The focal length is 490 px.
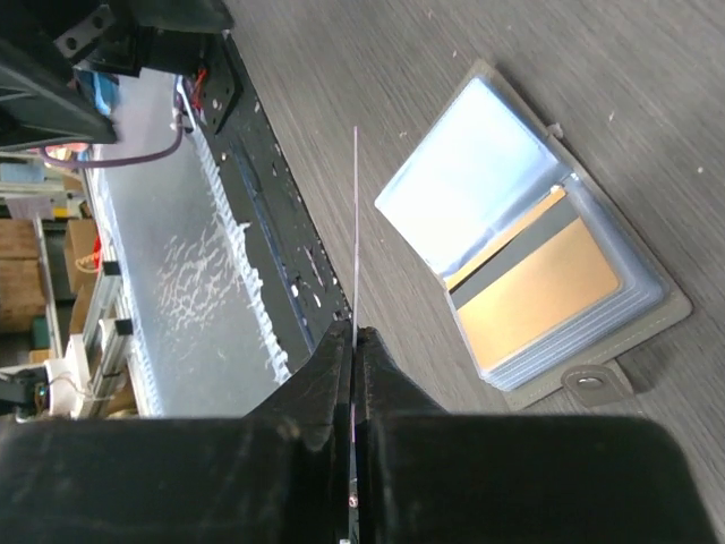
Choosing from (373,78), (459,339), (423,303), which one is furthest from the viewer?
(373,78)

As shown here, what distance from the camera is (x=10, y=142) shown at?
0.22 meters

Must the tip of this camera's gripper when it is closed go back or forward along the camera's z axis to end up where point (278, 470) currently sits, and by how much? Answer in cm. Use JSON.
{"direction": "back", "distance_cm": 11.2}

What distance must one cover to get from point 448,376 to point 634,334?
0.12 m

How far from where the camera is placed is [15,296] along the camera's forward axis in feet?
10.99

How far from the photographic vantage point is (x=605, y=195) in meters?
0.22

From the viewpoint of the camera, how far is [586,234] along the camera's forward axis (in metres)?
0.21

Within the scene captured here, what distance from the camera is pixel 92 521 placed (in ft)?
0.10

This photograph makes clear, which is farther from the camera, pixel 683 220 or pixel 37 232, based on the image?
pixel 37 232

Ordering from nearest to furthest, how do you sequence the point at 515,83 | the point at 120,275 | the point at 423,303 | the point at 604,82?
the point at 604,82 < the point at 515,83 < the point at 423,303 < the point at 120,275

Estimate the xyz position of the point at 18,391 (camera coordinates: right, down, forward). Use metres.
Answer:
(-0.625, 0.218, 0.883)

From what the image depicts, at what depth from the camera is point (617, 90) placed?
0.22m

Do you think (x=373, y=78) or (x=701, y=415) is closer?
(x=701, y=415)

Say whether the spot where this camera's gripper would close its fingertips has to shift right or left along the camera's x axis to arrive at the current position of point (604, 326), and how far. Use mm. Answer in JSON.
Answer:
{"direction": "right", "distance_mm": 108}

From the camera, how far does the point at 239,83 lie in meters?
0.48

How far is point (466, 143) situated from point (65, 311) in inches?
152.80

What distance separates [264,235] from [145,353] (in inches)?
16.42

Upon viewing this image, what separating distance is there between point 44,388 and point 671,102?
110.2cm

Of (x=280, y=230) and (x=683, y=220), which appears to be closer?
(x=683, y=220)

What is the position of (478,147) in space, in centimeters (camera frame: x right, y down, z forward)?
(5.9, -6.3, 24.8)

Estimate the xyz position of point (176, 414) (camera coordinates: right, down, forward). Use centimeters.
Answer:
(-25.4, 19.4, 66.4)

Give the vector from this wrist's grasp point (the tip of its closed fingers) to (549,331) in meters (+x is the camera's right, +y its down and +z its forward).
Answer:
(0.089, 0.008, 0.076)

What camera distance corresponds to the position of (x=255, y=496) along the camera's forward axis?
3.3cm

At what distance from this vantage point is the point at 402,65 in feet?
1.04

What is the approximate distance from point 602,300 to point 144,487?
209mm

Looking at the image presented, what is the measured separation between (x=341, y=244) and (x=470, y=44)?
16.4 centimetres

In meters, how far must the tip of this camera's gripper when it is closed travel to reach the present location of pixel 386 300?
0.19
